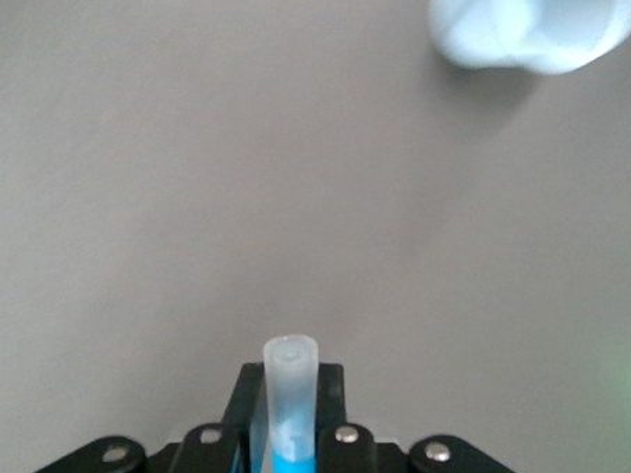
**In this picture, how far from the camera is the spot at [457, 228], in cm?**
44.0 cm.

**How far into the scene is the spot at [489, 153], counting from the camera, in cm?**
42.7 cm.

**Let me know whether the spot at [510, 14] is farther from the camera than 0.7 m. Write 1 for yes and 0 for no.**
0

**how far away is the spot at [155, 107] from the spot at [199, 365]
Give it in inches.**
7.7 in.

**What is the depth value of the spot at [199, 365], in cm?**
42.0 cm.

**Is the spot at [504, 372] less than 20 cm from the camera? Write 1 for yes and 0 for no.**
0

